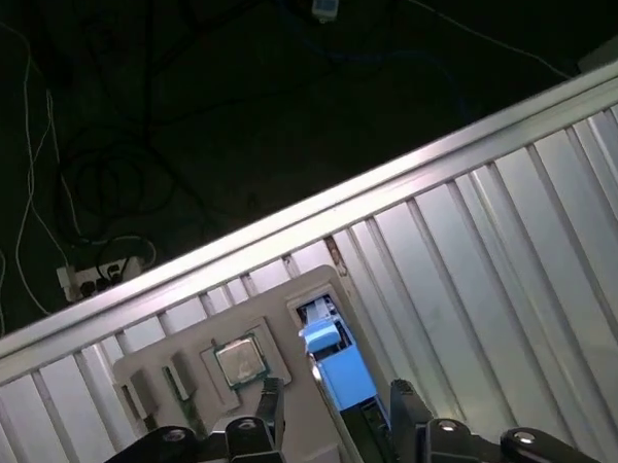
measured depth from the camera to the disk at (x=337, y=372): 19.5 centimetres
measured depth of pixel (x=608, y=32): 123.8 centimetres
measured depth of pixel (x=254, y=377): 33.3 centimetres
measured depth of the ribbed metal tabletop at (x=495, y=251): 36.0 centimetres
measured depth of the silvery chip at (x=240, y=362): 33.1 centimetres
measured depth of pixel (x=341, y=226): 35.9 centimetres
